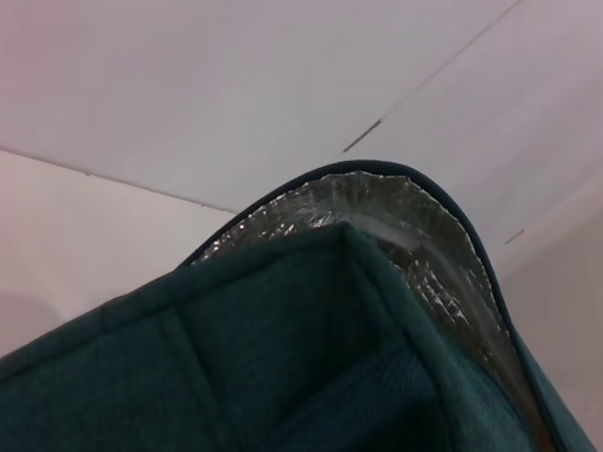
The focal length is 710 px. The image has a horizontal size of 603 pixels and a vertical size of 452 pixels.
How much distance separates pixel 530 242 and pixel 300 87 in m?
1.011

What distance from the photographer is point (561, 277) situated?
1547 mm

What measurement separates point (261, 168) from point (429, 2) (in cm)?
18.2

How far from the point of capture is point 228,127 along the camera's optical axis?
1.676 feet

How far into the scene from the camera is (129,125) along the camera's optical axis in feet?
1.481

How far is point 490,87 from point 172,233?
34.7cm

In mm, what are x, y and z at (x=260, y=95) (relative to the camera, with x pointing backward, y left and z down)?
(-498, 29, -91)

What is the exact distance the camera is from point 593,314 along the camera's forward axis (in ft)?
4.951

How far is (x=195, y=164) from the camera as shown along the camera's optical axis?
53.1 centimetres

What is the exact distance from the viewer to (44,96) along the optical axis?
394 mm

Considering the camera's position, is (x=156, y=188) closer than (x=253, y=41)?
No

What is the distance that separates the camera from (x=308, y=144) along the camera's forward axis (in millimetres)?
595

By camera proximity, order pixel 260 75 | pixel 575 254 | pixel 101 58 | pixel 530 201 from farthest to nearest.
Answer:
pixel 575 254, pixel 530 201, pixel 260 75, pixel 101 58

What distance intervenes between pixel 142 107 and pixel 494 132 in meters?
0.467

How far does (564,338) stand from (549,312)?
0.201 ft

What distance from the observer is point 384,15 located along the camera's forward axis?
49.6cm

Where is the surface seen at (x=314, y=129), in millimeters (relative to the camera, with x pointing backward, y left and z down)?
(-577, -10, -78)

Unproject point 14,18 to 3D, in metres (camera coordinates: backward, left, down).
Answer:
(-0.341, 0.135, -0.098)

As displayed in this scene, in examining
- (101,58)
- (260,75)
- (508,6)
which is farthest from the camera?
(508,6)

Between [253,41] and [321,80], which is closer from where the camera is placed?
[253,41]

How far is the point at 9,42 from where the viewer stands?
35.2cm

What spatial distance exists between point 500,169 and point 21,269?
26.76 inches

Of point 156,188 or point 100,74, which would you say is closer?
point 100,74
